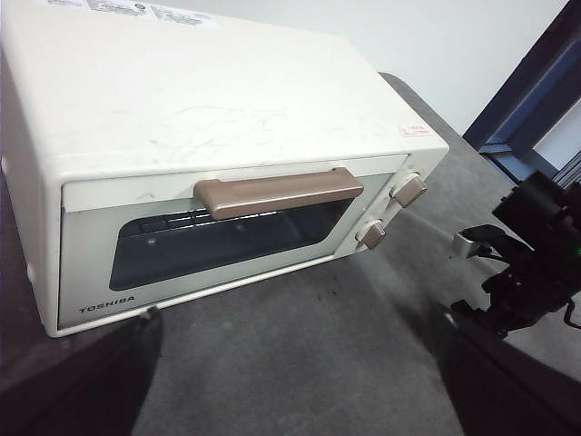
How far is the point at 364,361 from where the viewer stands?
0.454m

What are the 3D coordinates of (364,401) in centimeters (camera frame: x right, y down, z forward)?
(6.8, 18.6, 42.1)

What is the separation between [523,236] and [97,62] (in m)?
0.386

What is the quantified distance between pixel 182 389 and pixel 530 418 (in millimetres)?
338

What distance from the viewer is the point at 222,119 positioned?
28.8 centimetres

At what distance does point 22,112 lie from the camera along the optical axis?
237 millimetres

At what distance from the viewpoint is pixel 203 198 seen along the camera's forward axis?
257mm

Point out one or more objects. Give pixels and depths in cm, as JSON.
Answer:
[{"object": "small red-print sticker", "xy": [414, 131], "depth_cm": 39.9}]

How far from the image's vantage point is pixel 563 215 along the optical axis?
1.178 ft

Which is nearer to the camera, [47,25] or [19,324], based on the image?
[47,25]

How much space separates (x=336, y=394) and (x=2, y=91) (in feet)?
1.277

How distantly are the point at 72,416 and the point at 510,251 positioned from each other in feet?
1.387

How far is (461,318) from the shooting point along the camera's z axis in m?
0.105

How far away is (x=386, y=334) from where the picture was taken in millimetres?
492

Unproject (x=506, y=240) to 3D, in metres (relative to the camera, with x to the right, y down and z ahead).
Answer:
(0.213, 0.022, 0.423)

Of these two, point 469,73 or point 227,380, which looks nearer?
point 227,380

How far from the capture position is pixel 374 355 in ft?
1.522

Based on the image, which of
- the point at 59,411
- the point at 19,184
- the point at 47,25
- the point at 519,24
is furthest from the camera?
the point at 519,24
